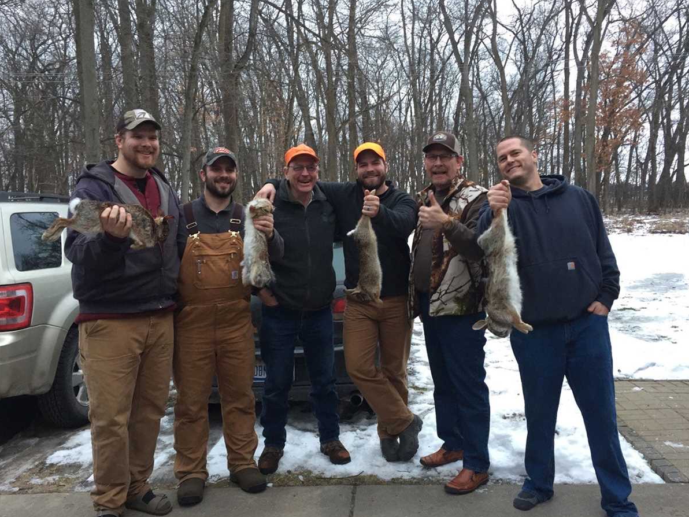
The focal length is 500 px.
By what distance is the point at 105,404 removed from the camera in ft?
9.50

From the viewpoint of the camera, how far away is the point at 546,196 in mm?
2987

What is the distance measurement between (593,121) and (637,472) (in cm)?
1900

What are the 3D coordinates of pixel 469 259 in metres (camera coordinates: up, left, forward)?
(-0.01, -0.77, 3.13)

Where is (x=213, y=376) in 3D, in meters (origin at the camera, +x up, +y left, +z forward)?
(-0.82, 0.91, 3.46)

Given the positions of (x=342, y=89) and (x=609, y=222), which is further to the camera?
(x=609, y=222)

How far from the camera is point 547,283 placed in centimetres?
289

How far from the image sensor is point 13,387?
3.80 meters

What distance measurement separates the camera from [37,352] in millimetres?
3947

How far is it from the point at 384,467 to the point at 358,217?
1811 mm

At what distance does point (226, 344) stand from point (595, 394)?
90.0 inches

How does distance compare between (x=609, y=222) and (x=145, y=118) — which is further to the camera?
(x=609, y=222)

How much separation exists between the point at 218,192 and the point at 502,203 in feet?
5.93

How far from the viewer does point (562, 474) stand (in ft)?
11.2

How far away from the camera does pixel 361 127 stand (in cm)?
2309

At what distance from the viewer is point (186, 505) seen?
126 inches

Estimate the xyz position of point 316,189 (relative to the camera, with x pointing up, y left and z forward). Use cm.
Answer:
(49, 20, 363)

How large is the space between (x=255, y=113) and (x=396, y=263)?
1335cm

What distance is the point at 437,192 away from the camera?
3522 millimetres

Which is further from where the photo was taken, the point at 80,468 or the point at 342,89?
the point at 342,89

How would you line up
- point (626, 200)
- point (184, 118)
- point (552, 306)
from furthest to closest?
point (626, 200)
point (184, 118)
point (552, 306)

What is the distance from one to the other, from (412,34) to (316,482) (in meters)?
30.4

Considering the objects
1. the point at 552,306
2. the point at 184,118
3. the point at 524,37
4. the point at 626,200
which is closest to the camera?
the point at 552,306
